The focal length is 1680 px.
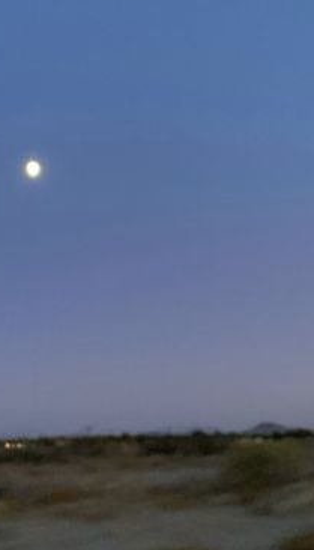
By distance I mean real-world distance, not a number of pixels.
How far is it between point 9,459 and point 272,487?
27070mm

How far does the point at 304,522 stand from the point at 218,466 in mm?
14786

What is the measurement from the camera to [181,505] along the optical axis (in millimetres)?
31129

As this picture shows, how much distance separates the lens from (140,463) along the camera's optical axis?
170 ft

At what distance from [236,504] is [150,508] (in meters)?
1.84

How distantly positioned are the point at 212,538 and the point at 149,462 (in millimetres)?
27926

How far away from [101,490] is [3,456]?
2794 cm

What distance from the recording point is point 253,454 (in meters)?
36.0

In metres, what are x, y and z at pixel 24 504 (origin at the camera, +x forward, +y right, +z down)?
(30.75, -2.42, 4.18)

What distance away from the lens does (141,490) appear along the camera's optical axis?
115 ft

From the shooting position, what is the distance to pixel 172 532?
86.0ft

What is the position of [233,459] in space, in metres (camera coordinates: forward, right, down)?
(36.37, 1.65, 3.97)

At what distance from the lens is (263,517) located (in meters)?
29.0

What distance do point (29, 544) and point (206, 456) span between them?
35091 millimetres

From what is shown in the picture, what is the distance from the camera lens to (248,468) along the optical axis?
34.6 meters

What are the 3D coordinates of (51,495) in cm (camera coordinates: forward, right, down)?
(3264, -204, 426)

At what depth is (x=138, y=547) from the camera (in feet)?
79.0

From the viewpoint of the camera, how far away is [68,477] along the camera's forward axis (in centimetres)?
3950
